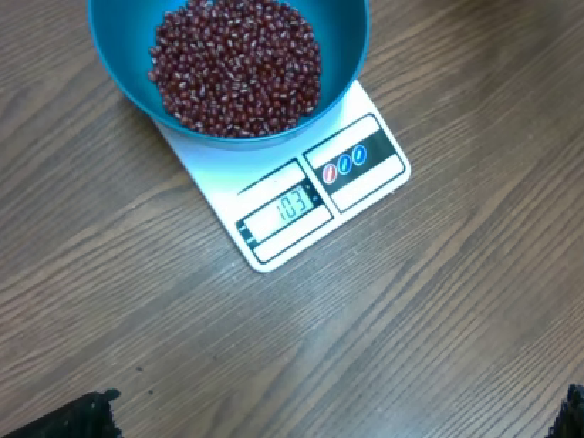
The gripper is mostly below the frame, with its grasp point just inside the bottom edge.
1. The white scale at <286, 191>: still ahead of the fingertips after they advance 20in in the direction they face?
No
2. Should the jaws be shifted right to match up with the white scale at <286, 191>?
No
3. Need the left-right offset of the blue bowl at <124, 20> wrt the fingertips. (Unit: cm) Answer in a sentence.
Centering the tool tip on the blue bowl at <124, 20> calls for a sideways translation of 14.2cm left.
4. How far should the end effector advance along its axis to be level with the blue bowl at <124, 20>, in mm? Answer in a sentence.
Along where the gripper points, the separation between its tips and the blue bowl at <124, 20> is 263mm.
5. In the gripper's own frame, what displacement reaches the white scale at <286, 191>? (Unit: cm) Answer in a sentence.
Measured from the fingertips in the gripper's own frame, the white scale at <286, 191> lies 4.3cm left, 3.9cm down and 27.2cm forward.
